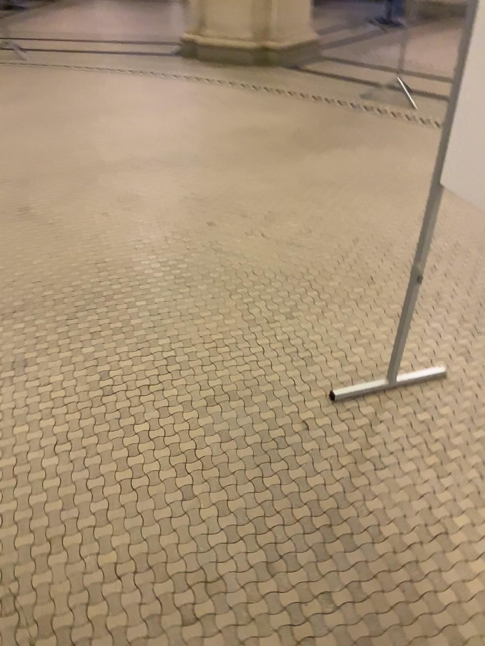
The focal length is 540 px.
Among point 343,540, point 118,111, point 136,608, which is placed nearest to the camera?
point 136,608

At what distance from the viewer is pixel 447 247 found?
8.49ft

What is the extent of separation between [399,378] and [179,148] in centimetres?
247

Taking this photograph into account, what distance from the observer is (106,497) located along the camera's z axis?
1.48 m

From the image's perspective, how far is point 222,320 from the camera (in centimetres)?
212

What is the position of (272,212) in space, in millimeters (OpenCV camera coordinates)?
(168, -559, 2873)

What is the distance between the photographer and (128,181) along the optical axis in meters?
3.20

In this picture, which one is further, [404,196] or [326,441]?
[404,196]

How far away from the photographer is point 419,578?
130cm

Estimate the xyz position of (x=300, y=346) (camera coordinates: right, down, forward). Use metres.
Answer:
(0.22, 0.11, 1.99)

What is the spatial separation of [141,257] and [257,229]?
0.61m

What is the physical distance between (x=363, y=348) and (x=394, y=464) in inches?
20.4

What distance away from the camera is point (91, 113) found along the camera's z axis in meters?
4.31

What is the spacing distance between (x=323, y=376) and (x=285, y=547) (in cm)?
65

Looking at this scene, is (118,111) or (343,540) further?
(118,111)

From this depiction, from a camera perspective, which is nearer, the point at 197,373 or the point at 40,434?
the point at 40,434

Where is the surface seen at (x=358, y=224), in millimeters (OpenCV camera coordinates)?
(603, -471, 2758)

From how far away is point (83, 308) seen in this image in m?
2.19

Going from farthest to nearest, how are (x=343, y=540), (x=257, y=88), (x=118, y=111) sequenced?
(x=257, y=88)
(x=118, y=111)
(x=343, y=540)

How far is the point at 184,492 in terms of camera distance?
58.7 inches

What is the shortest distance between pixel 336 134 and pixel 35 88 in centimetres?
288

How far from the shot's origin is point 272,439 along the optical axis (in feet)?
5.39

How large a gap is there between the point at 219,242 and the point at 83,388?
1095mm
